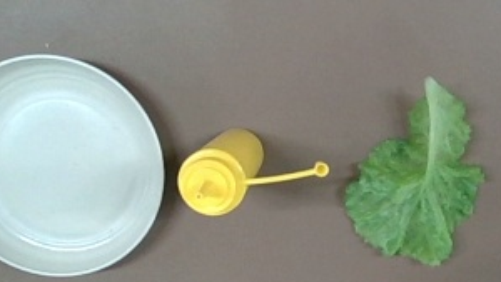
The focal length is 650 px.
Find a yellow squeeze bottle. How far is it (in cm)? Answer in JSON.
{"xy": [214, 177], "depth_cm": 43.8}
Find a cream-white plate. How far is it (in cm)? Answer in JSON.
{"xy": [52, 169], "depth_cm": 58.4}
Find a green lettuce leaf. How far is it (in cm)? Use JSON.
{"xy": [408, 199], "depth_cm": 58.1}
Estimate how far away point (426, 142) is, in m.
0.574
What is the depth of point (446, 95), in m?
0.572
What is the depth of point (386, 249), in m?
0.599
